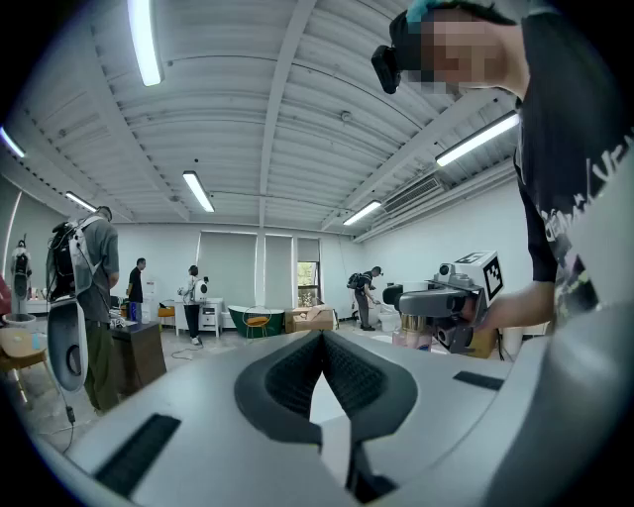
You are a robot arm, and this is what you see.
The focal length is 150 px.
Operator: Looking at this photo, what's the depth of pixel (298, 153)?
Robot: That's 187.2 centimetres.
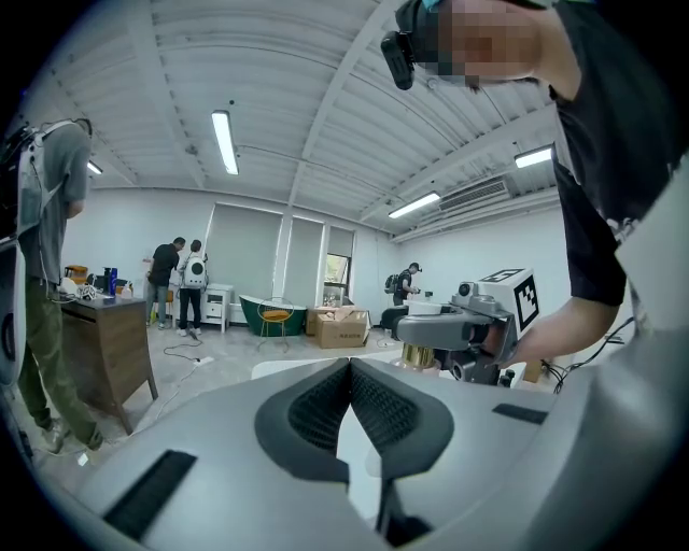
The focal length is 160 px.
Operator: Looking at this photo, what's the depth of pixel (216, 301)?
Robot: That's 240.4 centimetres.
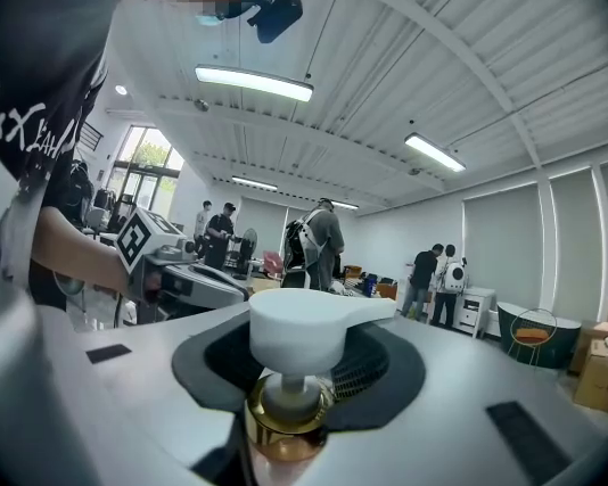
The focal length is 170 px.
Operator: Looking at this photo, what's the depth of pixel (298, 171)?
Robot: That's 398.6 centimetres.
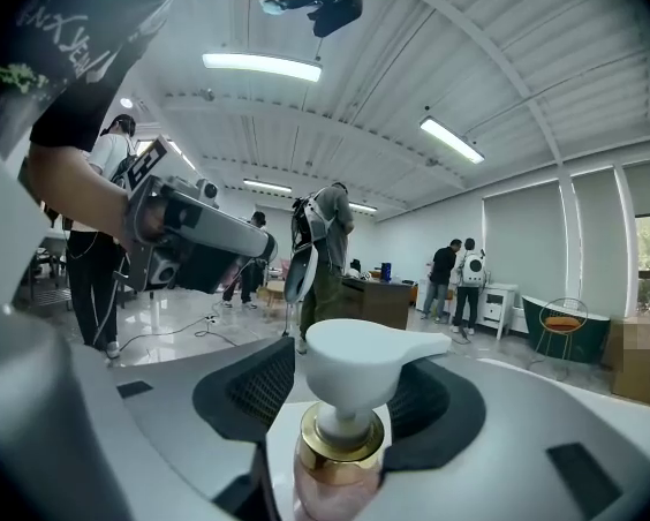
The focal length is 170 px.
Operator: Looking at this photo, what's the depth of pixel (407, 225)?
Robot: That's 485.5 centimetres.
